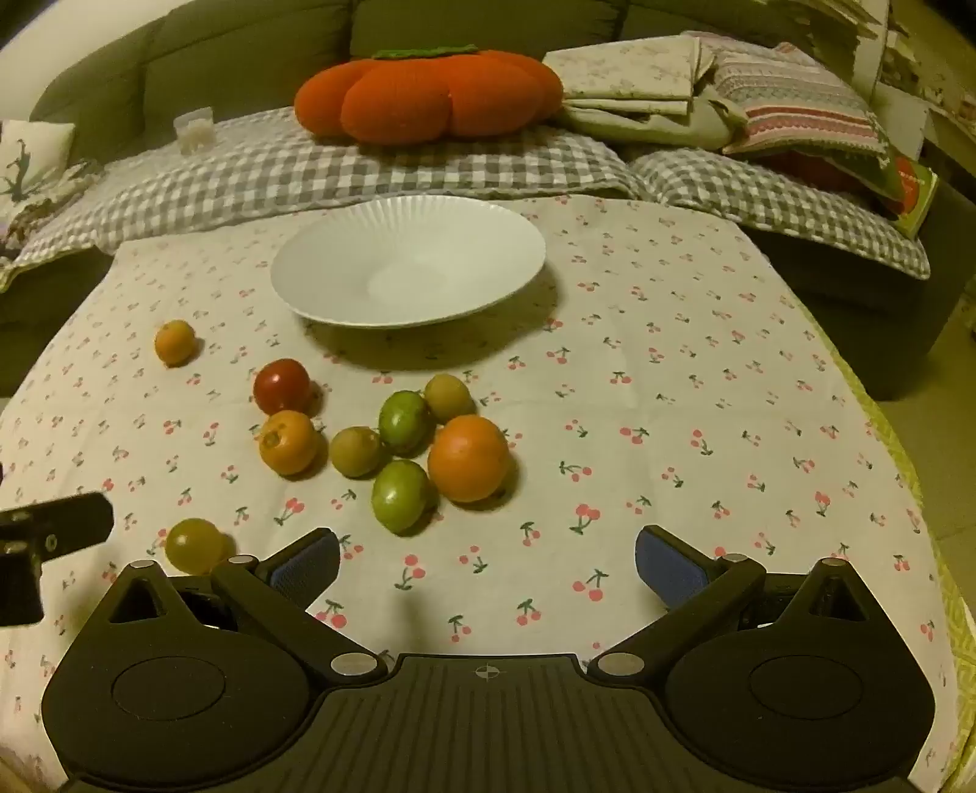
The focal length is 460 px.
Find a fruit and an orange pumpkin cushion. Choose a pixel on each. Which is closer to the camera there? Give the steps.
Fruit: pixel (469, 461), depth ≈ 20.7 cm
Orange pumpkin cushion: pixel (473, 94), depth ≈ 41.3 cm
Compare the depths: 20.7 < 41.3
Closer: fruit
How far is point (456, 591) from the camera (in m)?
0.194
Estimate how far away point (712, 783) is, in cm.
3.2
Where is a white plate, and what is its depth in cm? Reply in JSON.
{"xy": [404, 260], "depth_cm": 37.1}
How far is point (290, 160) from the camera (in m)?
0.452
